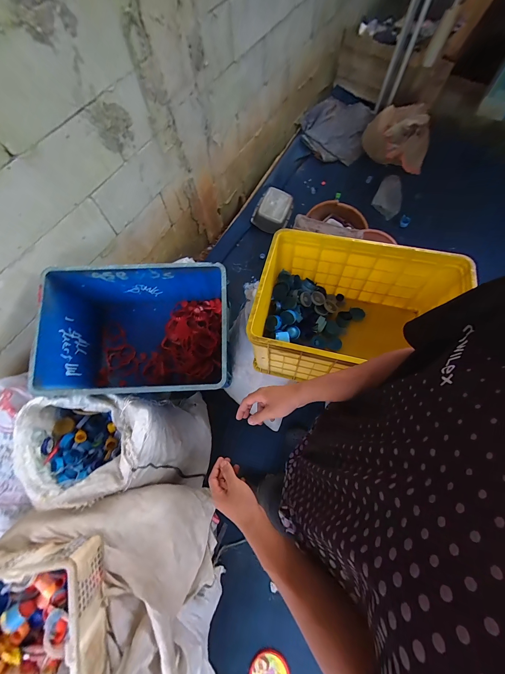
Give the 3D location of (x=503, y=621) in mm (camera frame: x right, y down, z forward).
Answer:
(136, 153, 145)

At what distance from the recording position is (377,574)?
8.71 inches

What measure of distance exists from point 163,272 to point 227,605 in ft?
4.833

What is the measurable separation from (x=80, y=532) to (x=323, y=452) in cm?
69.7

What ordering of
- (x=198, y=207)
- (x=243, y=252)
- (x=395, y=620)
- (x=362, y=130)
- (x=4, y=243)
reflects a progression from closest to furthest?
(x=395, y=620) < (x=4, y=243) < (x=198, y=207) < (x=243, y=252) < (x=362, y=130)

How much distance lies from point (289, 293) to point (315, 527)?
2.619ft

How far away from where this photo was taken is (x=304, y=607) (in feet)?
1.212

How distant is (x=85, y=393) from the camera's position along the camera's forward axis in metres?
0.855

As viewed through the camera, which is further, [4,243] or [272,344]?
[4,243]

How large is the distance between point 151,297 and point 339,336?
85.1 centimetres

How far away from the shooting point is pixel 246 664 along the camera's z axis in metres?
1.129

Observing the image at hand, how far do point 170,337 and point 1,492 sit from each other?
2.411 feet

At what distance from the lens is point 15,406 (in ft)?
2.888

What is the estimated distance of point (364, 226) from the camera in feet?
6.080

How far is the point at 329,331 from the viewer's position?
3.441 ft

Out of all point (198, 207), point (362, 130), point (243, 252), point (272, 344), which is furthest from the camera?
point (362, 130)

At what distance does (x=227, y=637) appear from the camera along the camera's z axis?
116.3cm

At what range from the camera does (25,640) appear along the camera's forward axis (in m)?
0.629

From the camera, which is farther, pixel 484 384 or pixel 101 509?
pixel 101 509

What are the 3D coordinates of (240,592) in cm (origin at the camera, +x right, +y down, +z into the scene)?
(-5.6, 118.1, 124.6)

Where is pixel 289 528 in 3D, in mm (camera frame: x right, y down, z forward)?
(72, 369, 521)

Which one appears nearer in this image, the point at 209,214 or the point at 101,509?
the point at 101,509

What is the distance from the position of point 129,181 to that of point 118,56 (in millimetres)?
363
